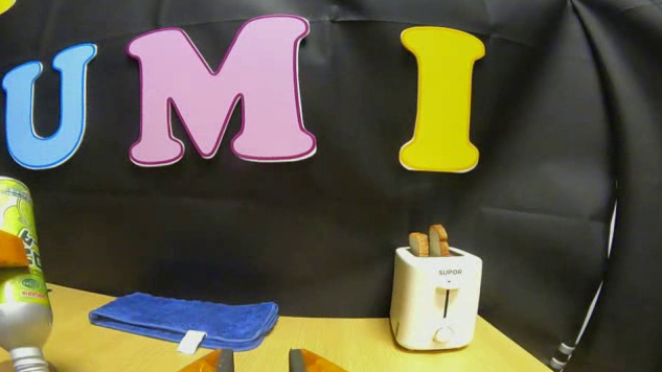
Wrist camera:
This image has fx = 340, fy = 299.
how far apart the folded blue terry cloth seen at (183, 318) and the surface at (185, 69)
Give it in mm.
611 millimetres
Give the depth of the folded blue terry cloth seen at (183, 318) relative to the camera. Give it in mm.
599 millimetres
Is the surface at (358, 364) nearer to the camera than the surface at (463, 210), or the other way round?
the surface at (358, 364)
